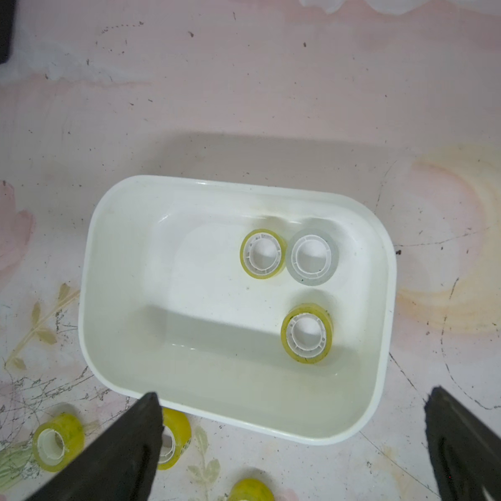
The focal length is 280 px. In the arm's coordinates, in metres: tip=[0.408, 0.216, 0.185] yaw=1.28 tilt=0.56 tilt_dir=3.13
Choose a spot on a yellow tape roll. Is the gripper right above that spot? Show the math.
Yellow tape roll: pixel (59, 439)
Spot straight below the gripper: (321, 322)
Error right in the image ≈ -0.279 m
Error up in the image ≈ -0.127 m
Image right, in the arm's axes = (cos(yaw), sin(yaw)) = (cos(1.28), sin(1.28)) = (0.287, 0.958)
Image up, in the arm's axes = (-sin(yaw), cos(yaw)) = (-0.958, 0.287)
Move = error right · image right + error up · image up = -0.279 · (0.287, 0.958) + (-0.127) · (-0.958, 0.287) = (0.042, -0.304) m
Target = tip + move = (0.408, 0.216) + (0.042, -0.304) = (0.450, -0.088) m
Length of the move = √(0.042² + (-0.304)²) = 0.307 m
Lined up (within 0.02 m)? 0.307 ≥ 0.02, so no
